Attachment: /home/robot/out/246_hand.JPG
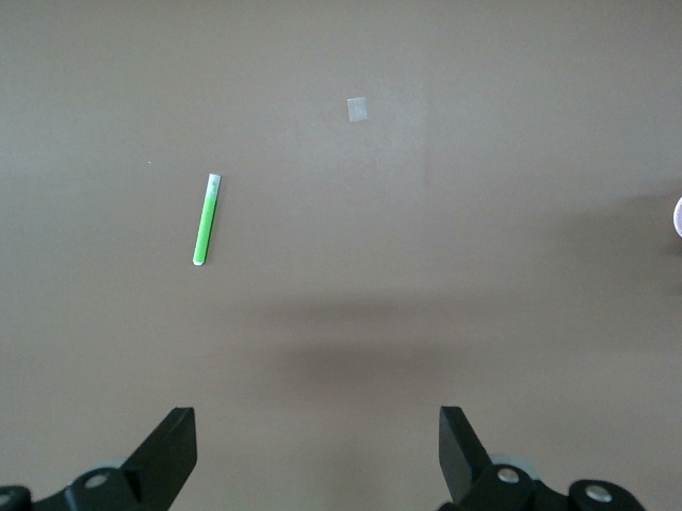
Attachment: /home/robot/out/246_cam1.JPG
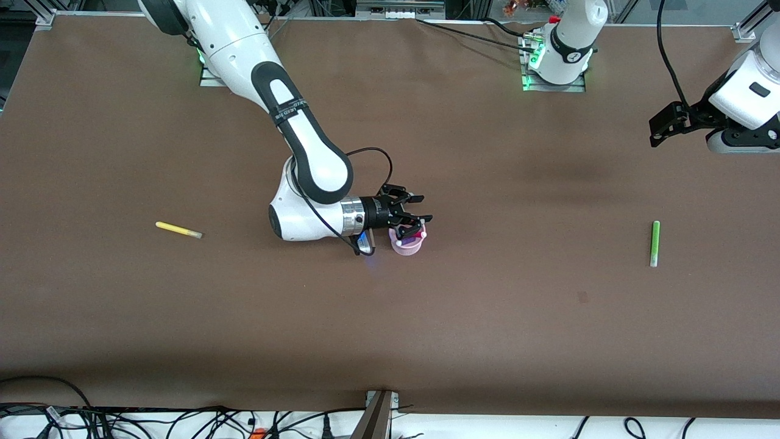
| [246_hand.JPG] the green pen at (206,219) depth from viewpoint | 22.8 inches |
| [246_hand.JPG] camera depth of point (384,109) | 21.3 inches |
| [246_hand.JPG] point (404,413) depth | 23.4 inches |
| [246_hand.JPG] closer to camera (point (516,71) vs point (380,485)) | point (516,71) |
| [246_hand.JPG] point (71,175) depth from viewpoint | 23.1 inches |
